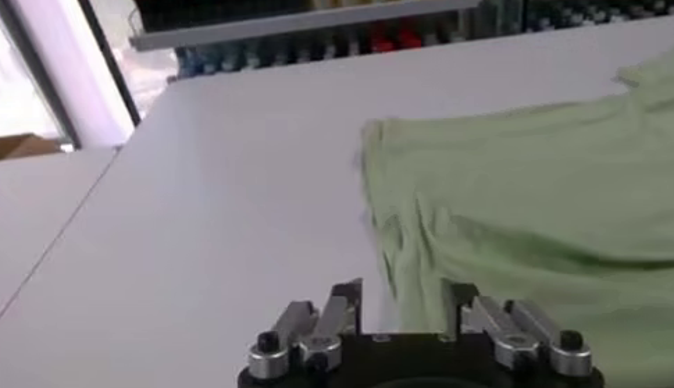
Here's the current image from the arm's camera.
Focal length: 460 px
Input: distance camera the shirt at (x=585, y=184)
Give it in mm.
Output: 385 millimetres.
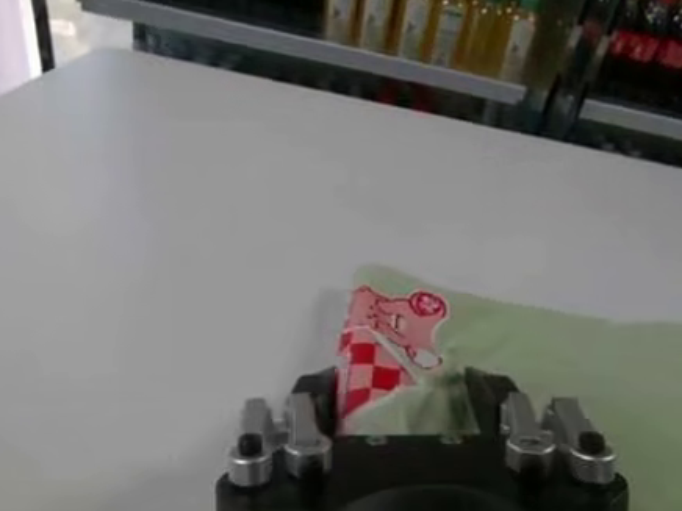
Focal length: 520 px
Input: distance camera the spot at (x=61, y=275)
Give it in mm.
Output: 265 millimetres.
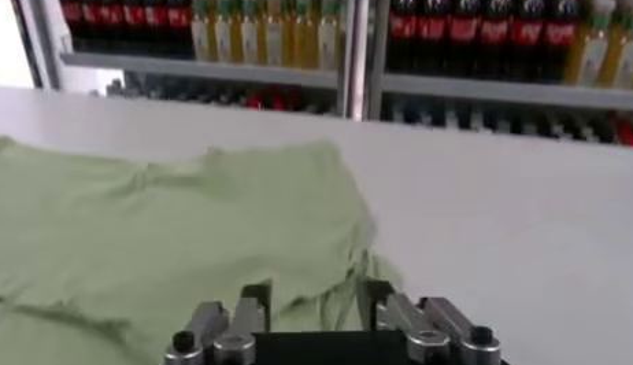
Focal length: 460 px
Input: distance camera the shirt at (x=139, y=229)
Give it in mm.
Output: 445 millimetres.
